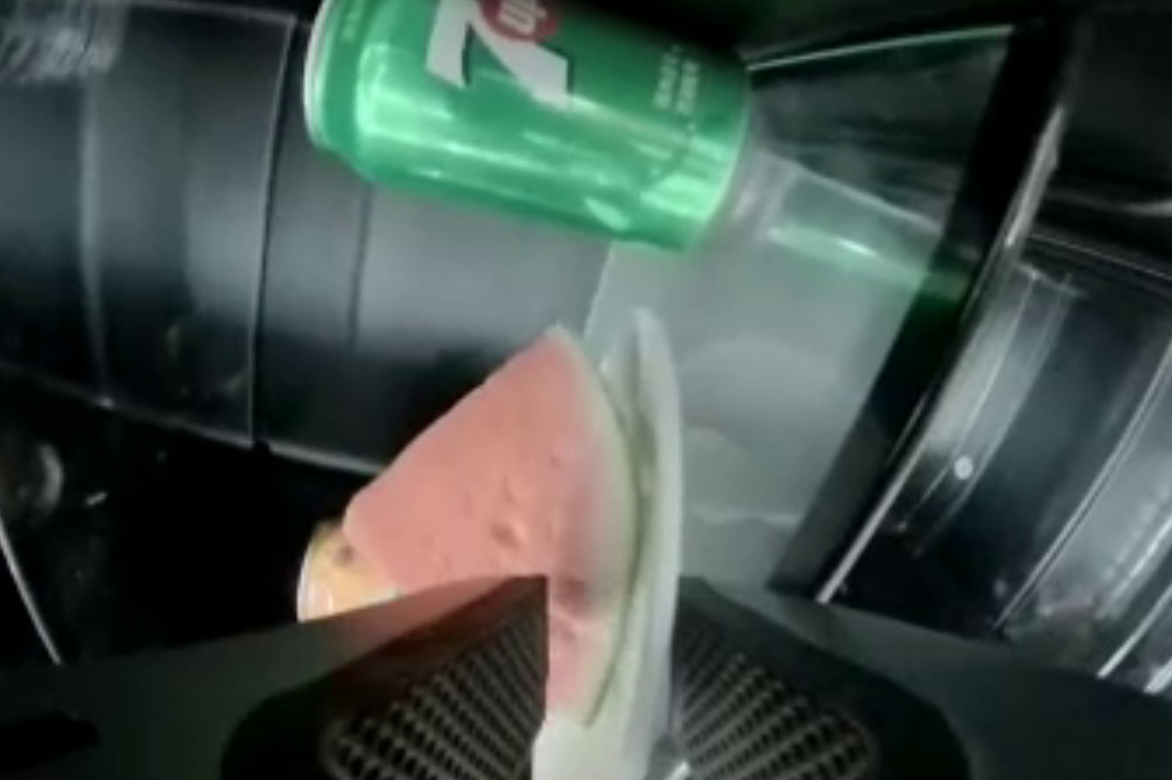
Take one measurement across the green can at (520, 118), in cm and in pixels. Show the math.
Real size ≈ 5.0 cm
Opposite edges: (498, 210), (550, 3)
Size in pixels = √((550 − 498)² + (210 − 3)²) = 213 px
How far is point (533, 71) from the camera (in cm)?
10.8
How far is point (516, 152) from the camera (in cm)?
11.6
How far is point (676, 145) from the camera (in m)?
0.120
